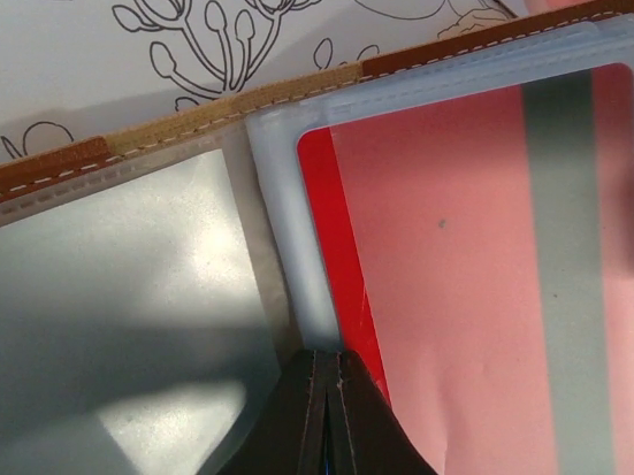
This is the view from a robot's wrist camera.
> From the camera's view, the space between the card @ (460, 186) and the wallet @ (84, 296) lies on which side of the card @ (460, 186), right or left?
left
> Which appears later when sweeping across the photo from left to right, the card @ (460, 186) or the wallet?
the card
